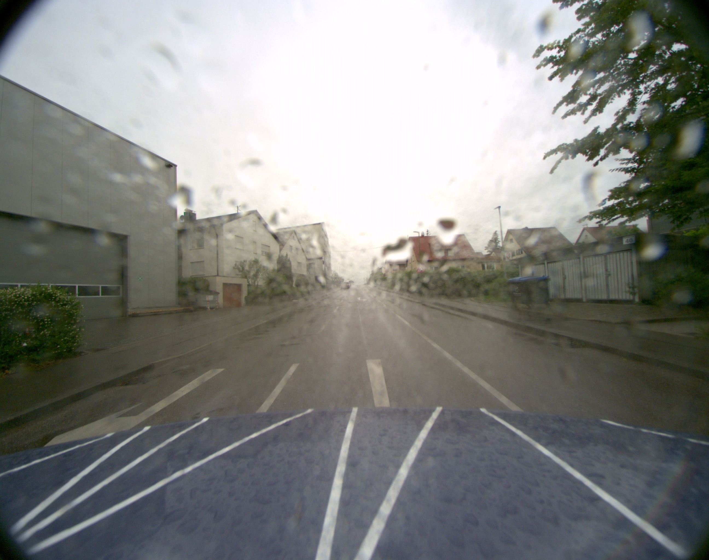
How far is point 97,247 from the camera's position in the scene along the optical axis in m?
14.2

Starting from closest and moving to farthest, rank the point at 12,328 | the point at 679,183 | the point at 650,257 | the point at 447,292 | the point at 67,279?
the point at 12,328 → the point at 679,183 → the point at 650,257 → the point at 67,279 → the point at 447,292

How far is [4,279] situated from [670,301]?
24583 mm

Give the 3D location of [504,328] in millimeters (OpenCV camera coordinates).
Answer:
(4835, 1482, 8095)

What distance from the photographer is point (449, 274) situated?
21.9m

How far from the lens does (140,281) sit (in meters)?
15.7

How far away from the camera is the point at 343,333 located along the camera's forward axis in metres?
8.27

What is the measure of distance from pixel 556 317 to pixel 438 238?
132 feet

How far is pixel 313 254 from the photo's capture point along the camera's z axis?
5966 cm

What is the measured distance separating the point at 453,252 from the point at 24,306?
149 feet

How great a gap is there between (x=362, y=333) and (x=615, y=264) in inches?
355

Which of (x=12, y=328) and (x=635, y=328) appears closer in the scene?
(x=12, y=328)

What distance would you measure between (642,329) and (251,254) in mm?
29603

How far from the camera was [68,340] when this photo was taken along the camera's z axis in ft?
17.9

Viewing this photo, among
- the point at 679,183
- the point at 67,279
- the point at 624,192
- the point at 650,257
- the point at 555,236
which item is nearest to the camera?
the point at 679,183

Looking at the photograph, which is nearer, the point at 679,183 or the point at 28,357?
the point at 28,357

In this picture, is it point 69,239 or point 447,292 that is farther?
point 447,292

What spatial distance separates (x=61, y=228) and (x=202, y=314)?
25.7 ft

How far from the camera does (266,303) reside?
2364cm

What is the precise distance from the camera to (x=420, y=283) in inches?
953

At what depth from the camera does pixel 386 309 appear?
1402cm

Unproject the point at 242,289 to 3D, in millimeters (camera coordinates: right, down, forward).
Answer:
(-10699, 598, 23444)

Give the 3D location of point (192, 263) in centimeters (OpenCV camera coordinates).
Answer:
(-1692, -203, 2573)
